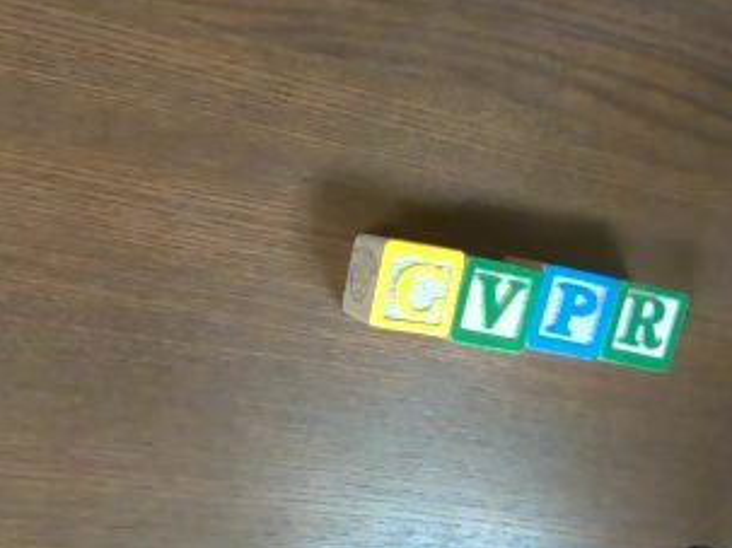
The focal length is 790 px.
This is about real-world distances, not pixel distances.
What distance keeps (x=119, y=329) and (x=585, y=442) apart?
0.647 feet

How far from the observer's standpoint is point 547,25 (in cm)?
31.2

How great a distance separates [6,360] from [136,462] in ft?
0.20

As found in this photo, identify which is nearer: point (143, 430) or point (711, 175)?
point (143, 430)

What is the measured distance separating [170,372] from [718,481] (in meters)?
0.25

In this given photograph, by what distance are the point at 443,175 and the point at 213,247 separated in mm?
90

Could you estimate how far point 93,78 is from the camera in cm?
25.6

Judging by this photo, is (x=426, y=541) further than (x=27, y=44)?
Yes

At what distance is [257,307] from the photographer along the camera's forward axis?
28.4 centimetres

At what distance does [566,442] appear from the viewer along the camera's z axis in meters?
0.34

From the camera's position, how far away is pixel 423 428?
1.029ft

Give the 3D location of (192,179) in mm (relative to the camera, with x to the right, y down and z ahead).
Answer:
(-61, -33, 271)

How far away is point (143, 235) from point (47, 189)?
0.118 feet

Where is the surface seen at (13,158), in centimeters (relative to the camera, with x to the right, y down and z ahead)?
(-11.7, -3.9, 24.9)

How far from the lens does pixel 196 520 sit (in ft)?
0.94

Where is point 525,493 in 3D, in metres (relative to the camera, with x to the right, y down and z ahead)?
(0.064, 0.091, 0.333)

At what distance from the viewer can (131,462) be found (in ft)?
0.90

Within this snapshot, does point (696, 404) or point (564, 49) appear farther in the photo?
point (696, 404)

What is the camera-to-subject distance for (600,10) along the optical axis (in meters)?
0.32

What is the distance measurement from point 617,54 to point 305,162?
0.13 metres

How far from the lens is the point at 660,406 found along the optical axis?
350 millimetres

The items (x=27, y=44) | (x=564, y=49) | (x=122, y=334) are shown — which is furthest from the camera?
(x=564, y=49)

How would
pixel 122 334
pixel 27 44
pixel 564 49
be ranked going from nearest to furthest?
pixel 27 44 → pixel 122 334 → pixel 564 49
